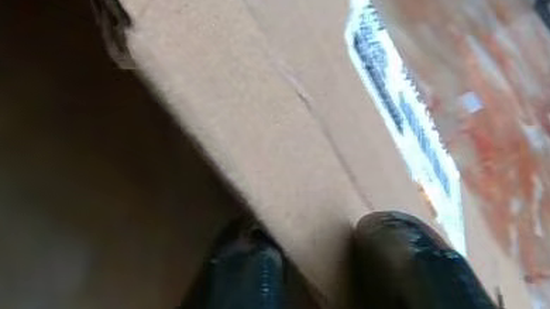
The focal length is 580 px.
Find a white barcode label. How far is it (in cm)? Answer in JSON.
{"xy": [391, 86], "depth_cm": 18.8}
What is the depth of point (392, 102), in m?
0.182
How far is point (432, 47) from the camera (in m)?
0.396
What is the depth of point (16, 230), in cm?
11.7
